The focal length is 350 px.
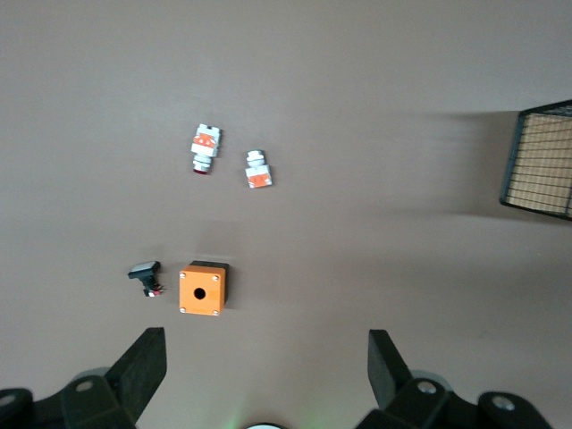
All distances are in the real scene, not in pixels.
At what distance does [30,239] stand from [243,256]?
1.377ft

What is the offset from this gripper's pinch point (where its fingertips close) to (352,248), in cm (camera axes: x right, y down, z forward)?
(12.5, -0.9, 46.2)

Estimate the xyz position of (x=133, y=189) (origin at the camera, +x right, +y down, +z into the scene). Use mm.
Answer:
(-286, -52, 637)

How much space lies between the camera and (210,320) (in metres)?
0.671

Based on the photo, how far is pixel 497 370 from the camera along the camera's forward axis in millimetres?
647

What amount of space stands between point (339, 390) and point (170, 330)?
353mm

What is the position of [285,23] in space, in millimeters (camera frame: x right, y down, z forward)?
(-5, -322, 570)

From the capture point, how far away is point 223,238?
2.103ft

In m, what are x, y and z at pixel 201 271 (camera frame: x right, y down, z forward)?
(-0.151, 0.092, 0.601)

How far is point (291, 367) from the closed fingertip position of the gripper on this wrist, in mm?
562

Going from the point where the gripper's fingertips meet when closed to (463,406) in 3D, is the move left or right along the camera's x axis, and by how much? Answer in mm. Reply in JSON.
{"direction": "right", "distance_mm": 63}

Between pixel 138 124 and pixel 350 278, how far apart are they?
47.4 cm

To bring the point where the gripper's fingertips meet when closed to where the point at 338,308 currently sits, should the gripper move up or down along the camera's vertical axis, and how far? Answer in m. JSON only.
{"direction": "down", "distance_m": 0.107}

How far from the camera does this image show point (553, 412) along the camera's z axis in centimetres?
65.4

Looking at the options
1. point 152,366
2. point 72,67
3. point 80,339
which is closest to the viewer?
point 152,366

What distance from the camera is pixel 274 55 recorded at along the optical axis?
22.82 inches

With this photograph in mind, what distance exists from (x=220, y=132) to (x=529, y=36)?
52.6 centimetres

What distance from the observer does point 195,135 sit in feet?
2.011

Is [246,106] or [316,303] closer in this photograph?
[246,106]

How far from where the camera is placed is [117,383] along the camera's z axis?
4.47 inches

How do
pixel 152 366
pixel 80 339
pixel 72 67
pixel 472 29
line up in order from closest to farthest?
pixel 152 366 < pixel 472 29 < pixel 72 67 < pixel 80 339

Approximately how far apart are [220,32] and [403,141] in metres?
0.360

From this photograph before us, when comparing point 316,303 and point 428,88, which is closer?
point 428,88

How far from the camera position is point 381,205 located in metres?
0.610

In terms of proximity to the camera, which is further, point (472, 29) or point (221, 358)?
point (221, 358)

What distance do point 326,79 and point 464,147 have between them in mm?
260

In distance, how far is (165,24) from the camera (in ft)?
1.912
